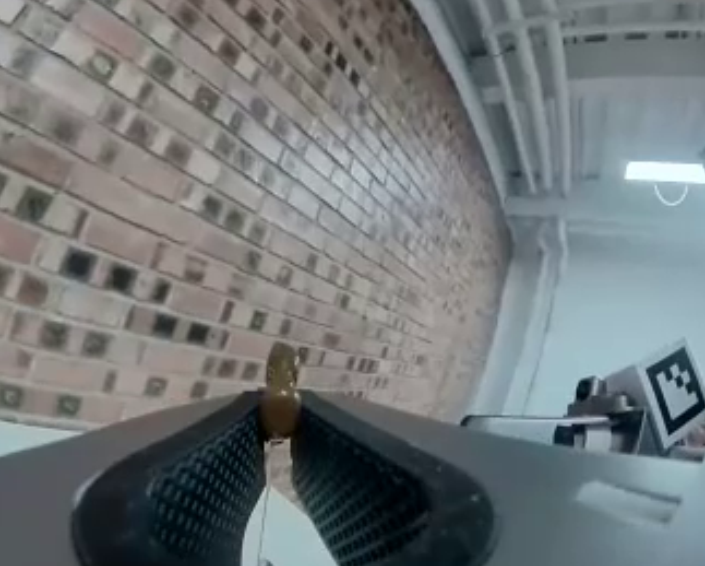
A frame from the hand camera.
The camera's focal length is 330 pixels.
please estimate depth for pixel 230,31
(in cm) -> 50.8 cm or so.
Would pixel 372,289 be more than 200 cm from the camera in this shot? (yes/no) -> No.
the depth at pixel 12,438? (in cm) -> Looks like 31.1 cm.
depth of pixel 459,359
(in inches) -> That's 90.5 in.
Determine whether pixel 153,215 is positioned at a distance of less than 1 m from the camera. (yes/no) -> Yes.
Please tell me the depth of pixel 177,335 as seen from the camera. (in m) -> That's 0.565 m.
